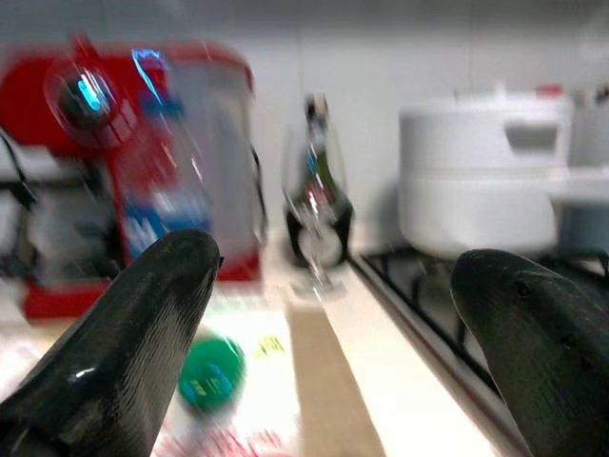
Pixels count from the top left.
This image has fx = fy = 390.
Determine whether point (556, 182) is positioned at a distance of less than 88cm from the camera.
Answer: Yes
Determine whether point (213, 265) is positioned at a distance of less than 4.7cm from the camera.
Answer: No
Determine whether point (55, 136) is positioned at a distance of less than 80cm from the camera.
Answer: Yes
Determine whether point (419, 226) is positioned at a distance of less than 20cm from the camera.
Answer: No
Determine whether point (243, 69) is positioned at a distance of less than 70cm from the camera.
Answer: Yes
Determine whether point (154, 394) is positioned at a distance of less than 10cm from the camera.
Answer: Yes
